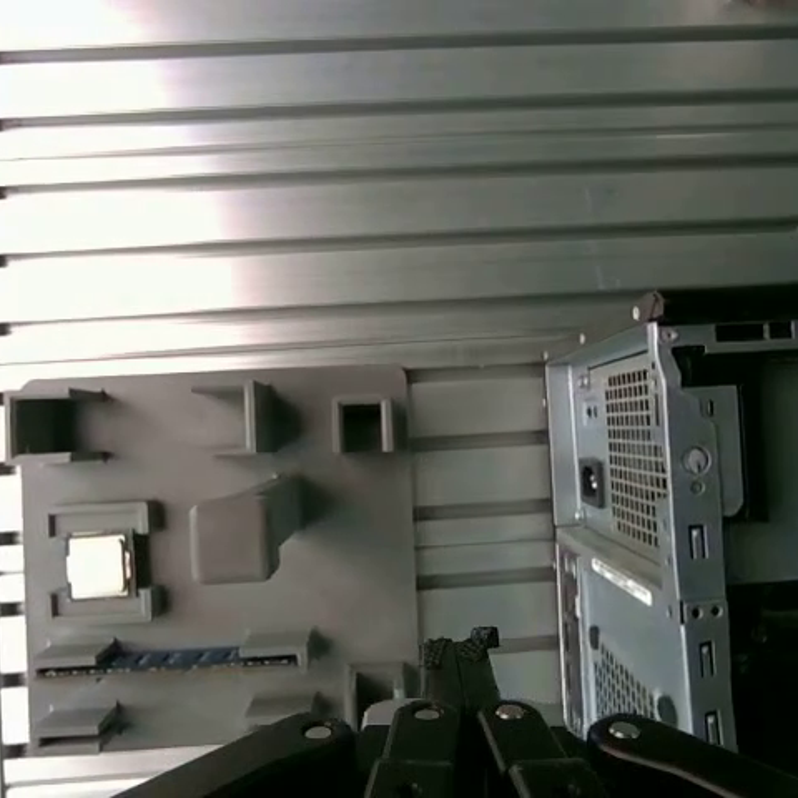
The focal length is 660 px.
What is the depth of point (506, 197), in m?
0.390
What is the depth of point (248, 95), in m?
0.387
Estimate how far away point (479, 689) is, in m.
0.137
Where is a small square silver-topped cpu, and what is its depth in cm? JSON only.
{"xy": [97, 557], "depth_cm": 35.5}
